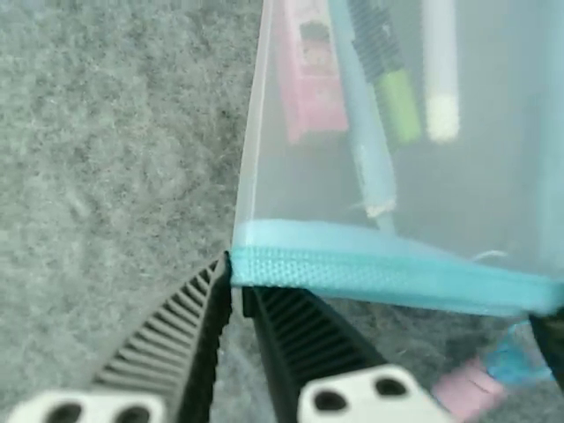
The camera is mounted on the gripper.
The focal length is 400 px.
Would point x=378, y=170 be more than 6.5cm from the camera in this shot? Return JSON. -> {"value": true}
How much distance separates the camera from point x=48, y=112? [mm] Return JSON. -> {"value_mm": 135}
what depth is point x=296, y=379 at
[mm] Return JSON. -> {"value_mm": 79}
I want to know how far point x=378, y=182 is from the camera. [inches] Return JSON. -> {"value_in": 5.4}
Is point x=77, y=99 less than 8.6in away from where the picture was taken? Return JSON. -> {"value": true}
